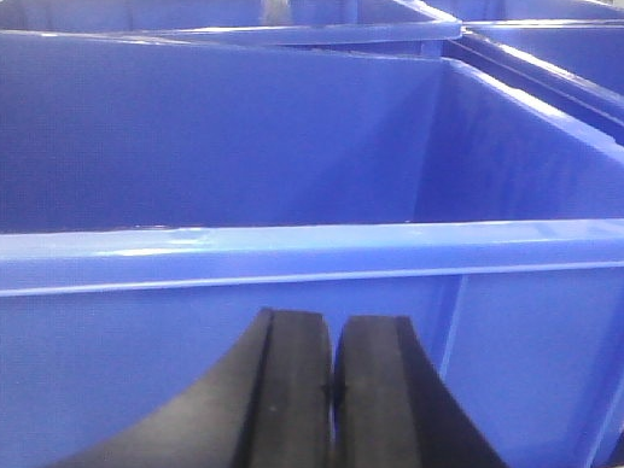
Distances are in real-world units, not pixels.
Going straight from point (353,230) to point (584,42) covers 0.62 meters.
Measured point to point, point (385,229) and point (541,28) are 0.57 meters apart.
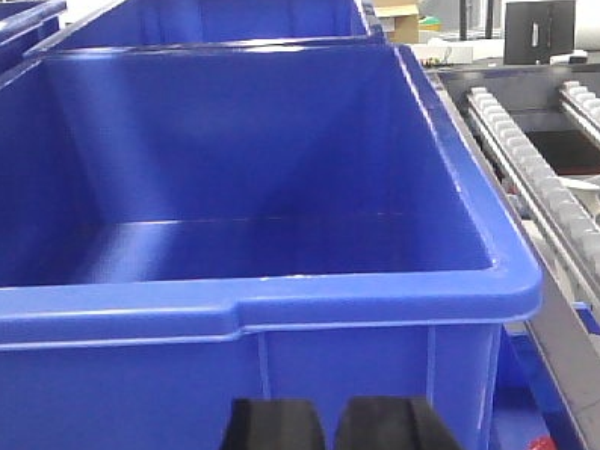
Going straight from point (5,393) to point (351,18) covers 0.83 meters.
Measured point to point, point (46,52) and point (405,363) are 0.55 meters apart.
